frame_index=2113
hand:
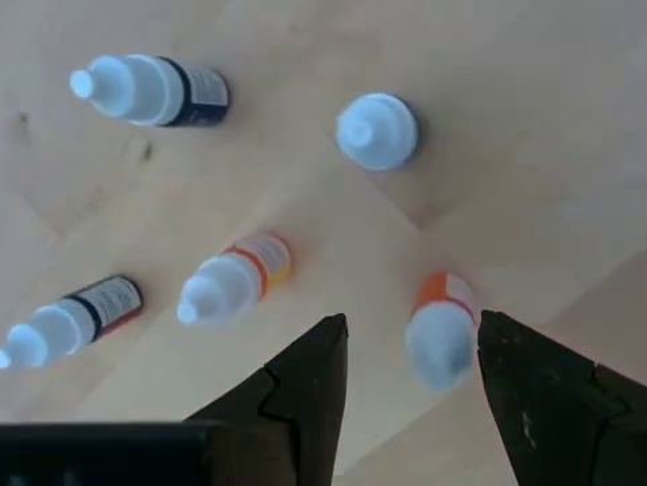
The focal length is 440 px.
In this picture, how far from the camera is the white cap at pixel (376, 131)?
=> About 9.1 cm
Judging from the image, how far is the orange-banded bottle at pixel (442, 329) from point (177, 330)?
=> About 11.2 cm
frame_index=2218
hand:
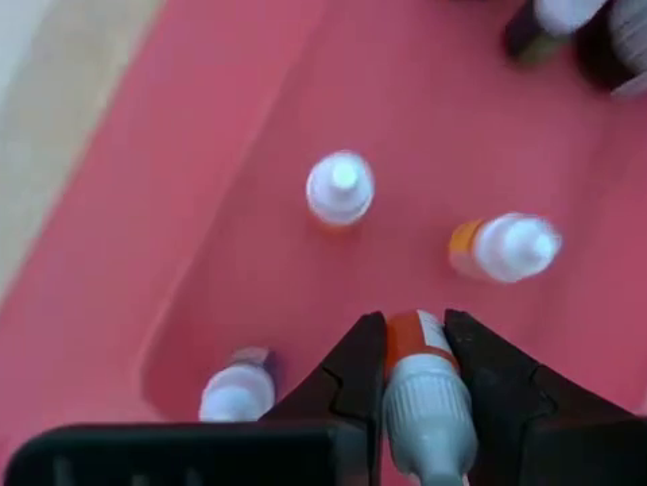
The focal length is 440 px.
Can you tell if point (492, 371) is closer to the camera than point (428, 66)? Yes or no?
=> Yes
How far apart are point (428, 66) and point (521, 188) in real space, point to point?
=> About 5.7 cm
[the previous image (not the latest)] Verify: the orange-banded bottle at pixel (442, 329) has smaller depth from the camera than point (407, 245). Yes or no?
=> Yes
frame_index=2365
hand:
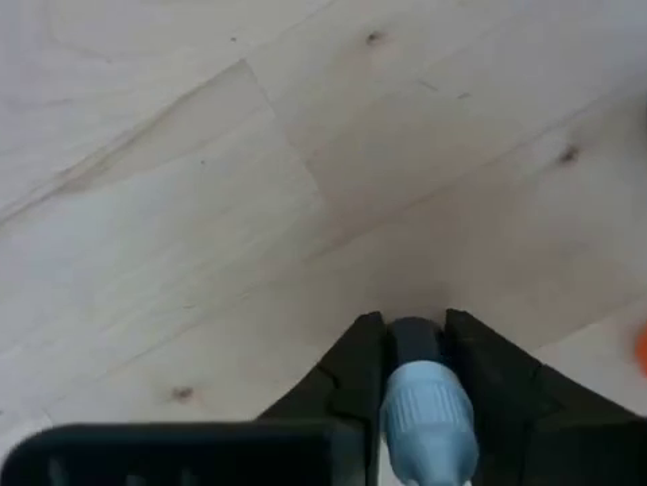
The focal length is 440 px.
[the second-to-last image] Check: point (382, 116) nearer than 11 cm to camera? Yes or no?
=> No
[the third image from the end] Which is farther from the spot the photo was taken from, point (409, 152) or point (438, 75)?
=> Point (438, 75)
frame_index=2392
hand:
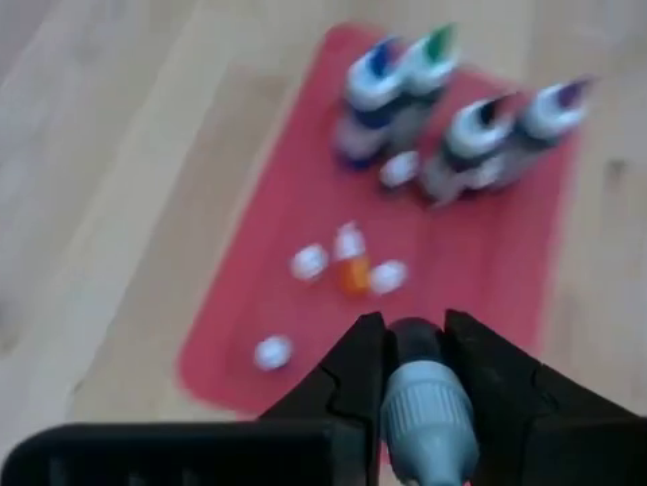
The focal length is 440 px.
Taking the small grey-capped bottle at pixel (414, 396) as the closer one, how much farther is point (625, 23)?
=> About 34.6 cm
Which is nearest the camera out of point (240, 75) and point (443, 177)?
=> Point (443, 177)
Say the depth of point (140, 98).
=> About 34.6 cm
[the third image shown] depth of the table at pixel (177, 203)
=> About 10.2 cm
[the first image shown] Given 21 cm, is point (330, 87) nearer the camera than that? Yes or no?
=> Yes
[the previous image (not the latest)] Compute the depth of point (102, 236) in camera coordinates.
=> About 10.6 cm
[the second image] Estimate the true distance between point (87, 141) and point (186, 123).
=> About 3.2 cm
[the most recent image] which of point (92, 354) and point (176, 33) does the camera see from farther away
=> Point (176, 33)
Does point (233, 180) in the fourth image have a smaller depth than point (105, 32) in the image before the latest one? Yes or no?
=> No
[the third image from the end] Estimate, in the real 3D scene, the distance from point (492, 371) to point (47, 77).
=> About 16.5 cm
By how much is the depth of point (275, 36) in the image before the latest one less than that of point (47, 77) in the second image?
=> 6.3 cm
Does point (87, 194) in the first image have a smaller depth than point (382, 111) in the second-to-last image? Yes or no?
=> No
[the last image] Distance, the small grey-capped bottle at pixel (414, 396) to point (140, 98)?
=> About 34.2 cm
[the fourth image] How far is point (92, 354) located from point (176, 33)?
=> About 25.3 cm
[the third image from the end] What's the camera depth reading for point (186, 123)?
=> About 15.6 cm
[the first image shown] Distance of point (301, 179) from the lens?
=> About 14.5 cm
